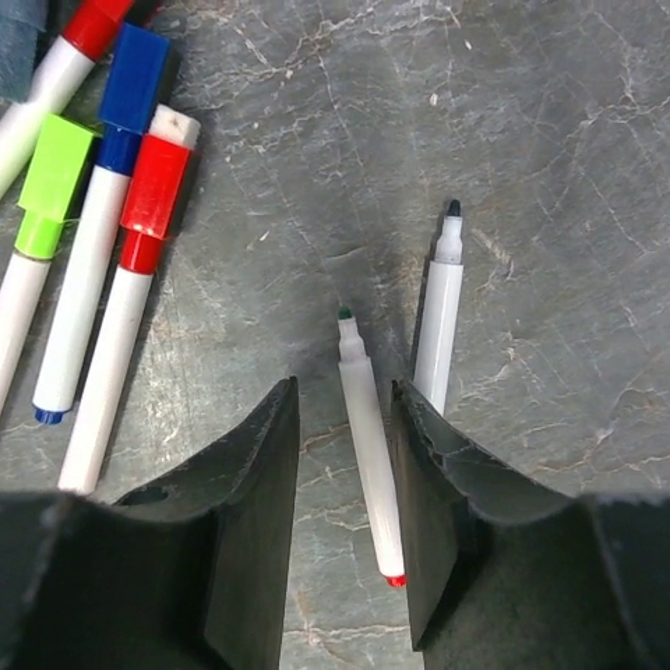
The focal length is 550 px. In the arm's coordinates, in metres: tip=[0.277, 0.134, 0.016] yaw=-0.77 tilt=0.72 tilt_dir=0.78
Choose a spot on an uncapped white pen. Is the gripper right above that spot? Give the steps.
Uncapped white pen: at (373, 447)
Going straight down, the gripper lands at: (344, 395)
Error right in the picture ~ 0.008 m
Error up in the picture ~ -0.016 m
Picture right, in the arm's axes = (cos(yaw), sin(yaw)) = (cos(-0.77), sin(-0.77)) = (0.718, -0.696)
Picture up, in the arm's axes = (-sin(yaw), cos(yaw)) = (0.696, 0.718)
Move = error right * picture right + error up * picture up = 0.008 * (0.718, -0.696) + (-0.016) * (0.696, 0.718) = (-0.005, -0.017) m
New position = tip + move = (0.277, 0.134) + (-0.005, -0.017) = (0.272, 0.117) m
Distance to move = sqrt((-0.005)**2 + (-0.017)**2) = 0.018 m
Lined up (within 0.02 m)? 0.018 < 0.02, so yes
